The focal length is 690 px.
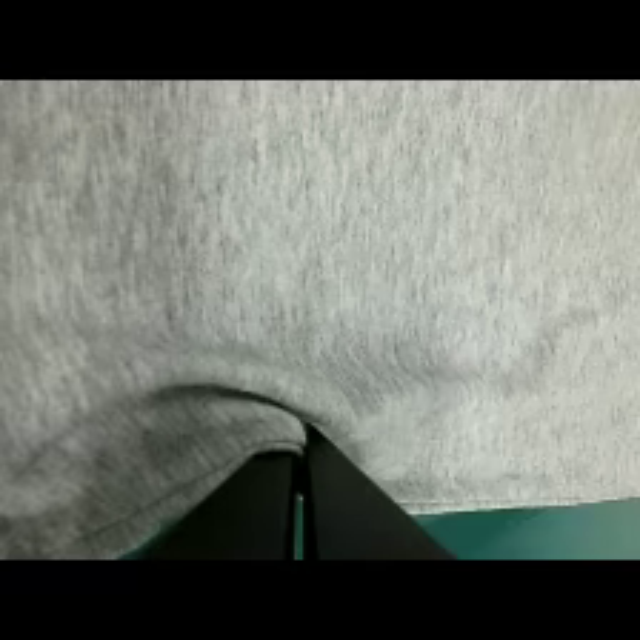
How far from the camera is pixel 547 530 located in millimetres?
223

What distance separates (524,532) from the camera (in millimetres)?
218

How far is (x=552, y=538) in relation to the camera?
22.6 cm
